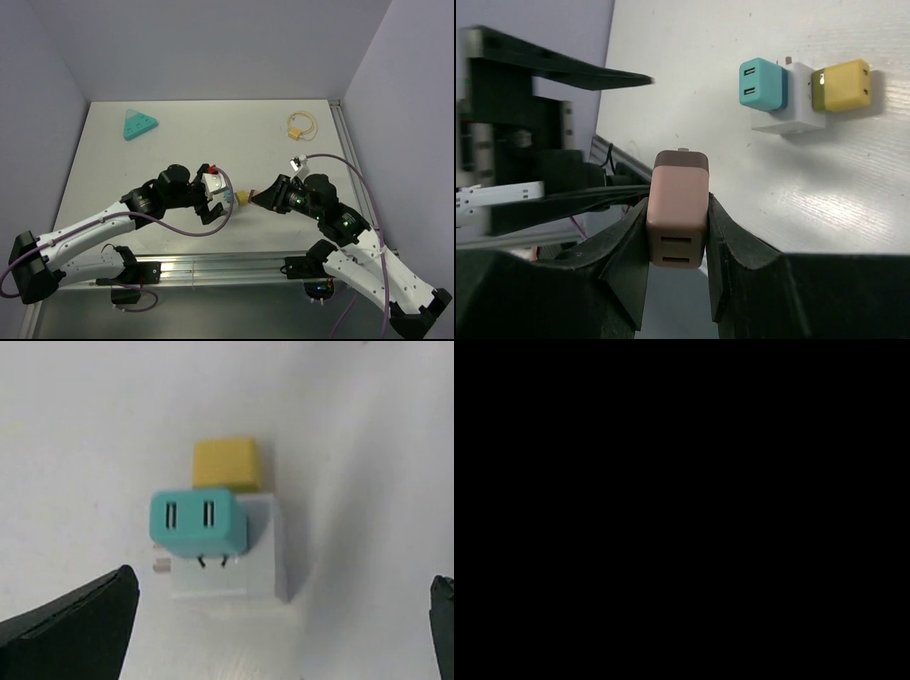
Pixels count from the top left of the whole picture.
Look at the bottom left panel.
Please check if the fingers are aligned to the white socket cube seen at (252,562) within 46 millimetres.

no

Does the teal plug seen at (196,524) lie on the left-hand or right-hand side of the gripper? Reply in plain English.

In the photo, the teal plug seen at (196,524) is found to the left of the gripper.

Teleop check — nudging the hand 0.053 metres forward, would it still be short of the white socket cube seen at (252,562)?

yes

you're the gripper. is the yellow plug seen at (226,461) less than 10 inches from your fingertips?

yes

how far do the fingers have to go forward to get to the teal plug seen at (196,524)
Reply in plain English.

Along the tool axis, the teal plug seen at (196,524) sits beyond the tool tip by 69 millimetres.

